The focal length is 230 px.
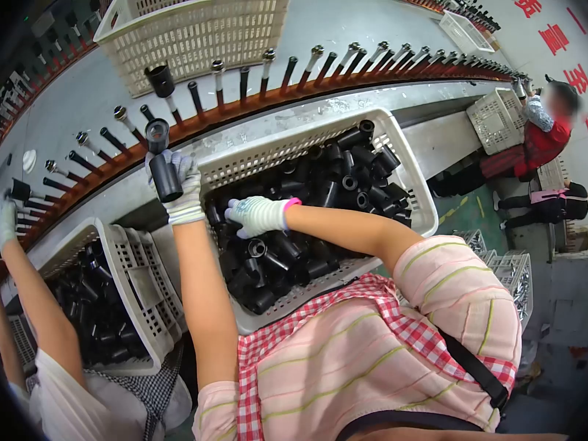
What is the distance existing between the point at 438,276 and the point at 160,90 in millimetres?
514

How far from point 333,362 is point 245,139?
0.493 m

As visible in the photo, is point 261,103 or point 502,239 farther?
point 502,239

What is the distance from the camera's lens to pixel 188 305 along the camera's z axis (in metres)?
0.317

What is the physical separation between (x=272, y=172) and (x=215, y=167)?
21.2 cm

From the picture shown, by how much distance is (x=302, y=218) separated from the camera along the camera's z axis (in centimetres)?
40.5

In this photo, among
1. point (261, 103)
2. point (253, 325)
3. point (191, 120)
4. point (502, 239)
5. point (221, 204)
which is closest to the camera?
point (253, 325)

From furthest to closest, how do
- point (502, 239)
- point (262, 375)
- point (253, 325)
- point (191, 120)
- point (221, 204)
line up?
point (502, 239) > point (221, 204) > point (191, 120) > point (253, 325) > point (262, 375)

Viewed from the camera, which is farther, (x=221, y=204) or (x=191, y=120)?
(x=221, y=204)

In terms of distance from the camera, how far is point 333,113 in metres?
0.564

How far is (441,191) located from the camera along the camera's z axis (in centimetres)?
166.4

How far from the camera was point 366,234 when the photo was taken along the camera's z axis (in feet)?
1.213

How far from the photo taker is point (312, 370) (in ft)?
0.699

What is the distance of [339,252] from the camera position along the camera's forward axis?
0.539 metres

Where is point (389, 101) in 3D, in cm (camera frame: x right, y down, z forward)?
(31.3, -39.4, 62.3)

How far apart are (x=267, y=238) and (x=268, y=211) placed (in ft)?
0.509

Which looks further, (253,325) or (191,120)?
(191,120)

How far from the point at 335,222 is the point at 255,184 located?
299 mm

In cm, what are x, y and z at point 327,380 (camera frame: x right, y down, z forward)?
(3.2, 17.2, 19.6)

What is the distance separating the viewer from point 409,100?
64.2cm

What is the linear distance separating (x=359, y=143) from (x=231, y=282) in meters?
0.474

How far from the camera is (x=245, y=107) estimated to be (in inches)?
19.44

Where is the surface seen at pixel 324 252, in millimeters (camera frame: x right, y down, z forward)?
(73, 77, 541)
